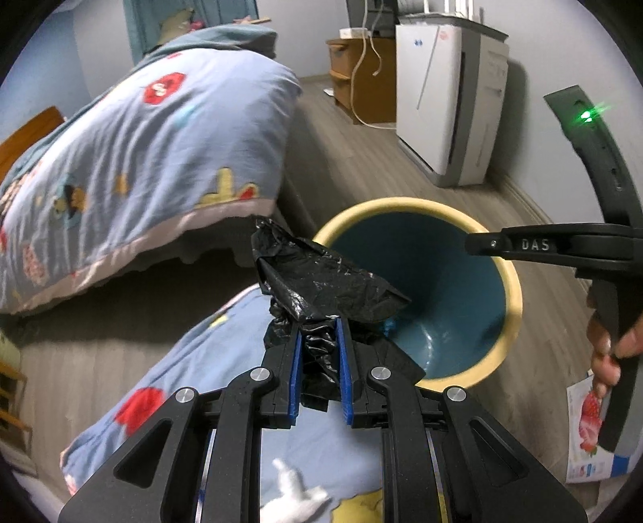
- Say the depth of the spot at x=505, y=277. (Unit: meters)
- 0.238 meters.
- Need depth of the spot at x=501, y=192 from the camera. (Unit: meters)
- 0.723 meters.
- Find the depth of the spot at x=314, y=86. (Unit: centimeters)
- 198.4 centimeters.
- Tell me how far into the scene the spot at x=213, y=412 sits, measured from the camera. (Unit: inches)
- 2.5 inches.
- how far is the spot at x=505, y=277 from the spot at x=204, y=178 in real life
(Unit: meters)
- 0.369 meters.
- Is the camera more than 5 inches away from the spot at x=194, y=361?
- Yes.
